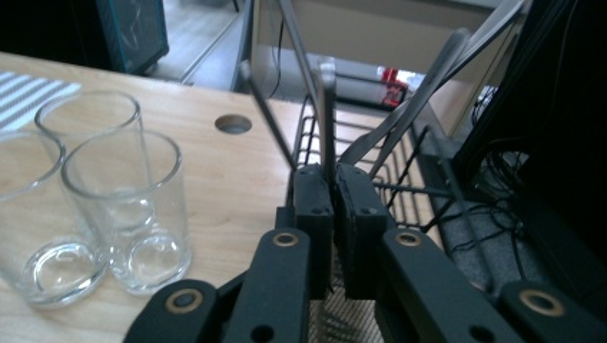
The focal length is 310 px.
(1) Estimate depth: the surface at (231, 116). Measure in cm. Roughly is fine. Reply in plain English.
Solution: Somewhere near 44 centimeters.
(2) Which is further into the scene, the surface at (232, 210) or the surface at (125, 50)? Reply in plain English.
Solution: The surface at (125, 50) is more distant.
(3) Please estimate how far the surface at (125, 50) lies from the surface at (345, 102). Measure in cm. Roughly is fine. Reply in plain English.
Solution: Looks like 123 centimeters.
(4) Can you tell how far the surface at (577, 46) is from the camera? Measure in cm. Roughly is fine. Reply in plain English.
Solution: It's 99 centimeters away.
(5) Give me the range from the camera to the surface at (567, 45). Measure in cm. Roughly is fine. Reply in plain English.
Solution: It's roughly 100 centimeters from the lens.
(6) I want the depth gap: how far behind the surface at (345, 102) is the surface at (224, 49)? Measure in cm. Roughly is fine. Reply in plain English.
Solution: by 35 centimeters
